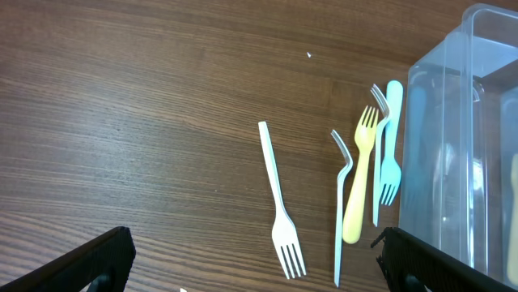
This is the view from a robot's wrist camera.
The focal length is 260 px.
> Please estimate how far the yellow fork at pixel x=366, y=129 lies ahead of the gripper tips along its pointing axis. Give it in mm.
Looks like 223 mm.
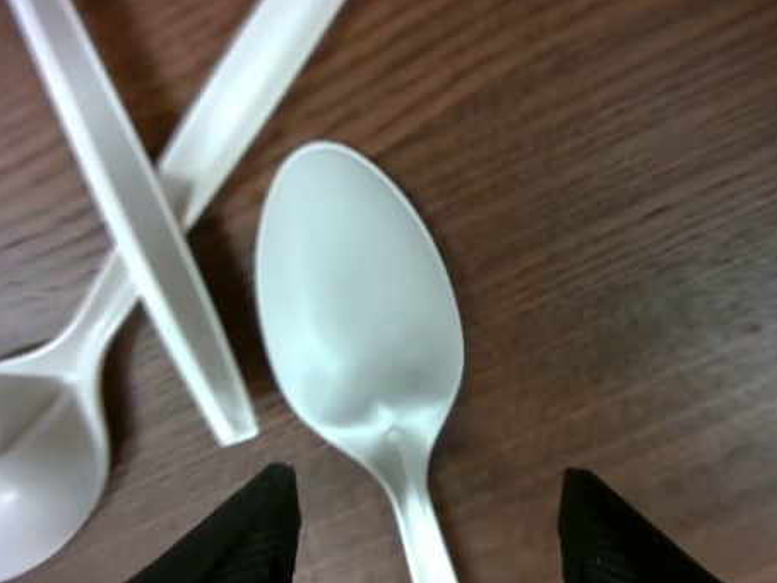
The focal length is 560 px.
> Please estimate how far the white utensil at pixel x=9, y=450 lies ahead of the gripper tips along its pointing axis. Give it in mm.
Looks like 15 mm.
